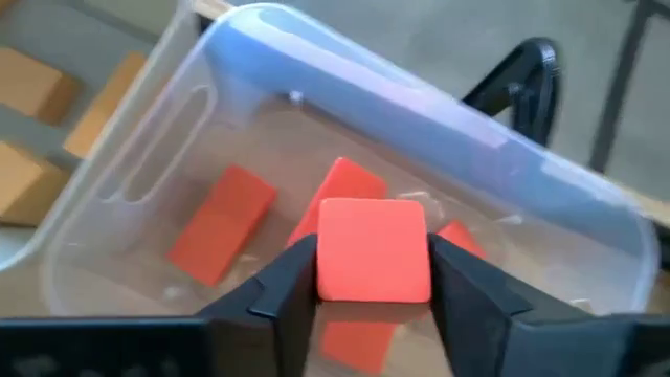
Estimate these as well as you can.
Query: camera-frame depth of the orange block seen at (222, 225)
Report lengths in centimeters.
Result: Roughly 17.7 centimeters
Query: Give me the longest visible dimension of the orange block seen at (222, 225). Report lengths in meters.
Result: Roughly 0.060 meters
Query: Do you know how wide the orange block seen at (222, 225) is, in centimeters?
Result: Roughly 3.0 centimeters
